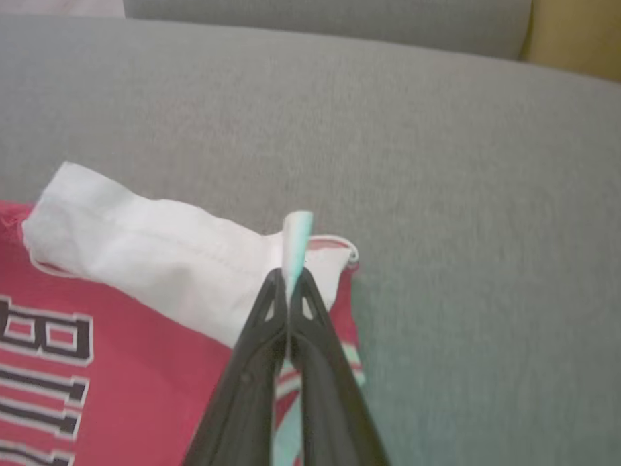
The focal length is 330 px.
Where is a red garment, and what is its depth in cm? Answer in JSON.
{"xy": [88, 376], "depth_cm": 16.7}
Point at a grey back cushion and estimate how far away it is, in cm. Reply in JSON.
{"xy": [461, 17], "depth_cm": 39.1}
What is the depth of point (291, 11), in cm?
42.1
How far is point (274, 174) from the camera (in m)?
0.216
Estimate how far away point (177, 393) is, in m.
0.161
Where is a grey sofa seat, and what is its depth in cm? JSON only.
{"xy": [509, 176], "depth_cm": 21.3}
